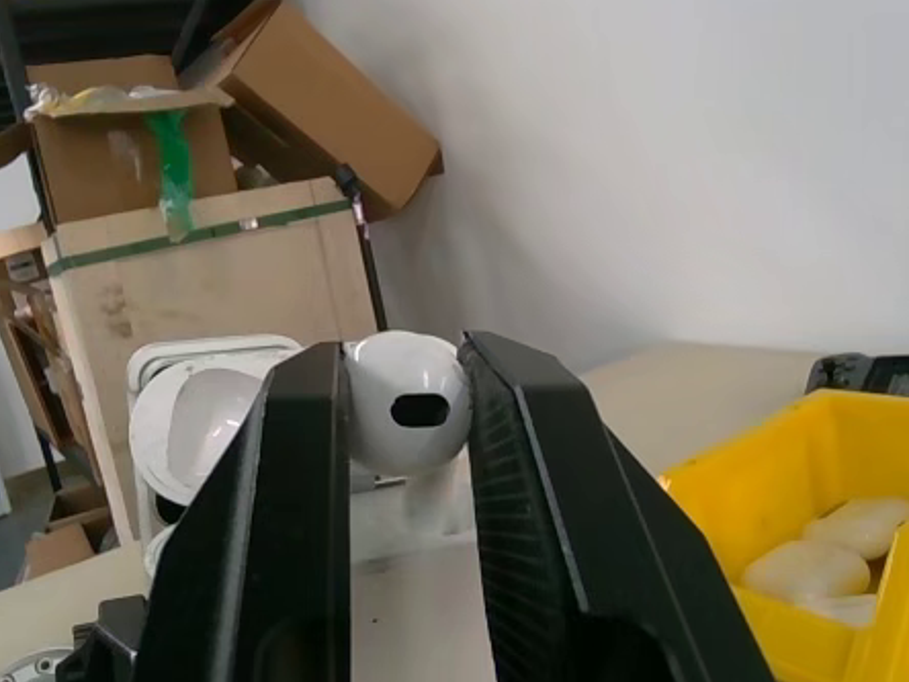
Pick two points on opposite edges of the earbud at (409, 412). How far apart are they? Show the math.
Physical size ≈ 1.7 cm
Opposite edges: (404, 331), (413, 476)
Size in pixels = √((413 − 404)² + (476 − 331)²) = 145 px
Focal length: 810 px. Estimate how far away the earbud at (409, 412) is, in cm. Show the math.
Distance from the camera = focal length × physical size / size in pixels = 810 × 1.7 / 145 = 9.5 cm
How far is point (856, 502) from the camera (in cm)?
45.1
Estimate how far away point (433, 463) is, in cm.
9.5
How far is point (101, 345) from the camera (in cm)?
97.0
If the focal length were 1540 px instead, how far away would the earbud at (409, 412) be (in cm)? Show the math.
Distance from the camera = focal length × physical size / size in pixels = 1540 × 1.7 / 145 = 18.1 cm
